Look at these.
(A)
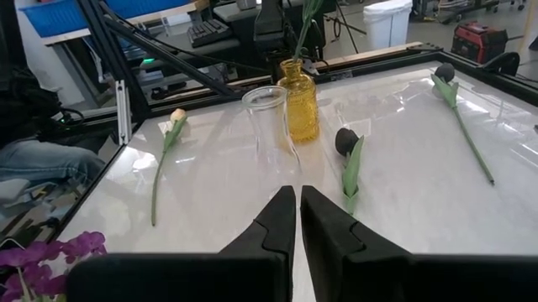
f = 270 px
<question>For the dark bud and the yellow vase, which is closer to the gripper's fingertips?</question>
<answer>The dark bud</answer>
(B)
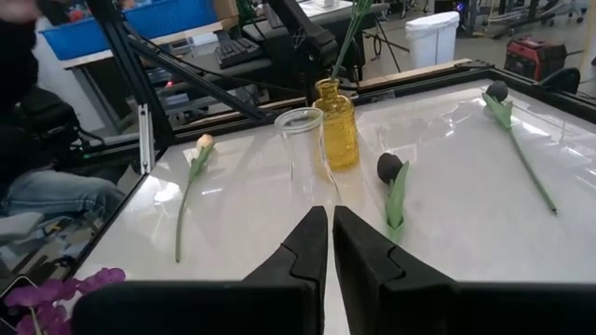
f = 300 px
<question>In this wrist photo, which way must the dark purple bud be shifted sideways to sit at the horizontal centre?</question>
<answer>Left</answer>
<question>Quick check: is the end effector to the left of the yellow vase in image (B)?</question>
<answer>Yep</answer>
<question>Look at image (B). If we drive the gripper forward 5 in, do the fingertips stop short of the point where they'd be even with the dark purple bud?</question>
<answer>Yep</answer>
